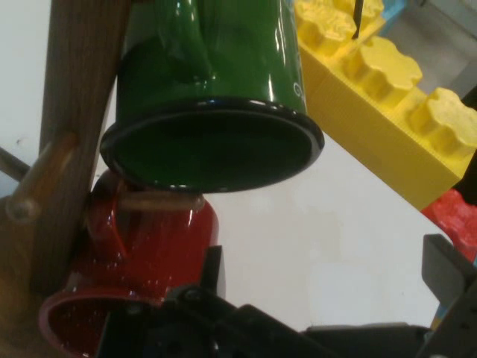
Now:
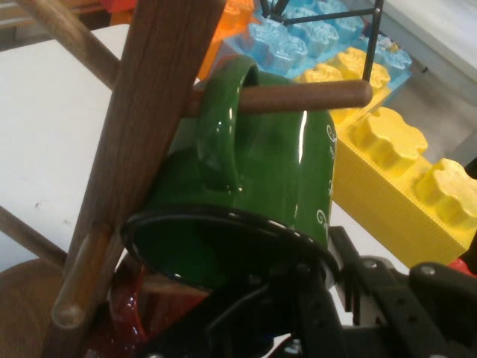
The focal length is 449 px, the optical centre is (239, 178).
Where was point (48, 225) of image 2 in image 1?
[31, 162]
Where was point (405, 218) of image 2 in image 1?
[399, 150]
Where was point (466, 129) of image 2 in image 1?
[463, 60]
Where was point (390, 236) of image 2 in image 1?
[384, 169]
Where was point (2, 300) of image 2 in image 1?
out of view
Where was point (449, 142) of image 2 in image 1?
[446, 77]
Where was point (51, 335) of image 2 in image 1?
[36, 261]
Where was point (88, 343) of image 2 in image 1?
[72, 266]
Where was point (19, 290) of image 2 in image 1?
[4, 224]
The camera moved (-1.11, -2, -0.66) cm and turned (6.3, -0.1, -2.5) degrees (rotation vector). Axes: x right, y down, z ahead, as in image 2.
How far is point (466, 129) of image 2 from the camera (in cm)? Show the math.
Match in image 1: (463, 60)
Lens distortion: small
With the camera's turn undone = (463, 60) rotated by (-6.3, 0.1, 2.5) degrees = (463, 121)
Parallax in y = 121 − 129 = -8 px, too small to triangulate
Depth ≈ 233.0 cm
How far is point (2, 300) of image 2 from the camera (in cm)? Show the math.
Match in image 1: out of view, so can't triangulate
Depth ≈ 32.3 cm
